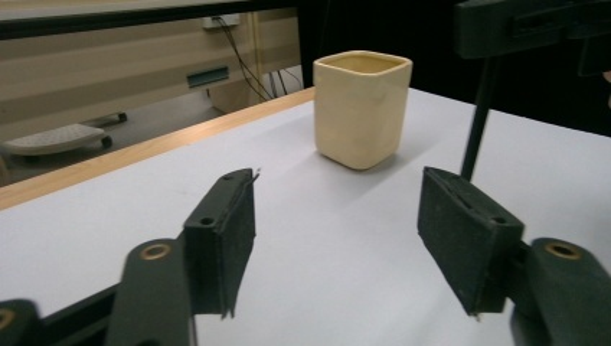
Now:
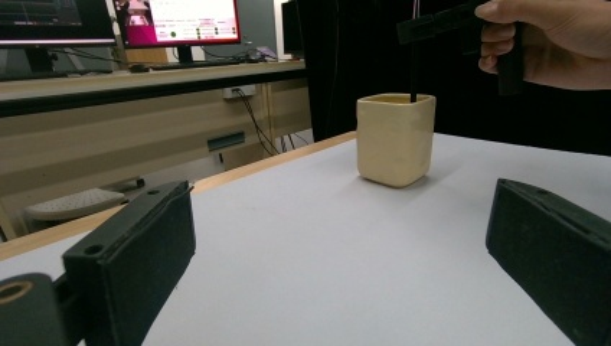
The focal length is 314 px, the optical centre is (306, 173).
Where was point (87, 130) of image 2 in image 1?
[47, 62]
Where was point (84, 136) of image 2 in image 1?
[44, 68]
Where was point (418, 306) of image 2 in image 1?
out of view
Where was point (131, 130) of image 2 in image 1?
[99, 63]
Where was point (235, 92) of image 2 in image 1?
[216, 22]
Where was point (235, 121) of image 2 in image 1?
[217, 55]
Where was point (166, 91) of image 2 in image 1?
[129, 20]
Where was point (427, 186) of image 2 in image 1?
[392, 169]
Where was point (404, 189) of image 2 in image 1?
[365, 173]
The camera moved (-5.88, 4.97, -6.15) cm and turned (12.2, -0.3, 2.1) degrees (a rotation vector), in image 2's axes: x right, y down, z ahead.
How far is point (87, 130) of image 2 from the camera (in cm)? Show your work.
Same point in image 1: (47, 62)
Lens distortion: small
With the camera's turn undone = (47, 62) rotated by (-12.2, 0.3, -2.1) degrees = (59, 142)
Shift in x = 59 - 87 = -28 px
Pixels from centre = 59 - 306 = -247 px
Depth = (focal length × move right - pixels from centre × move ahead) / shift = (314 × (-5.88) - (-247) × (-6.15)) / (-28) = (-1846.32 - 1519.05) / (-28) = -3365.37 / (-28) = 120.2 cm
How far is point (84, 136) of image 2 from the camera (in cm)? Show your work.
Same point in image 1: (44, 68)
Lens distortion: small
With the camera's turn undone = (44, 68) rotated by (-12.2, 0.3, -2.1) degrees = (56, 148)
Shift in x = 56 - 84 = -28 px
Pixels from centre = 56 - 306 = -250 px
Depth = (focal length × move right - pixels from centre × move ahead) / shift = (314 × (-5.88) - (-250) × (-6.15)) / (-28) = (-1846.32 - 1537.5) / (-28) = -3383.82 / (-28) = 120.9 cm
